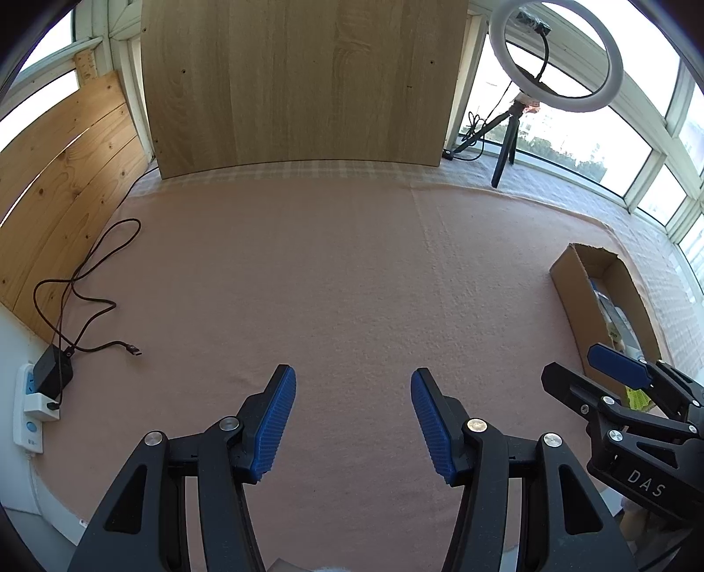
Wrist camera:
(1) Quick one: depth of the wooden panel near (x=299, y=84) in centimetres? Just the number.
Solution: 33.0
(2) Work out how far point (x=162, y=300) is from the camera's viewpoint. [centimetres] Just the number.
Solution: 26.9
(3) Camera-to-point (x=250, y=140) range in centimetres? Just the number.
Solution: 39.4
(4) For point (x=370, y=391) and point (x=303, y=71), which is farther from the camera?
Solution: point (x=303, y=71)
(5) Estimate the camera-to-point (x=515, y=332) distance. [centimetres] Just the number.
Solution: 28.3
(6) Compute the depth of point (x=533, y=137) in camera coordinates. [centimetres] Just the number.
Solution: 52.2
